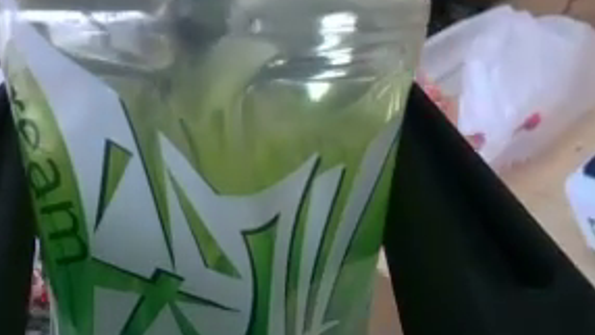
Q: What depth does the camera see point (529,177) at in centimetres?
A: 63.5 centimeters
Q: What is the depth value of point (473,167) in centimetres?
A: 10.5 centimeters
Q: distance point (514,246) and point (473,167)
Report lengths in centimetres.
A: 1.5 centimeters
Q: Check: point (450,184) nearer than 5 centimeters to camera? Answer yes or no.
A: no
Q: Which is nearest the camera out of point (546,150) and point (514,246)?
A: point (514,246)
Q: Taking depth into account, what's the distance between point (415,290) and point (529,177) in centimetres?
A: 55.8 centimeters
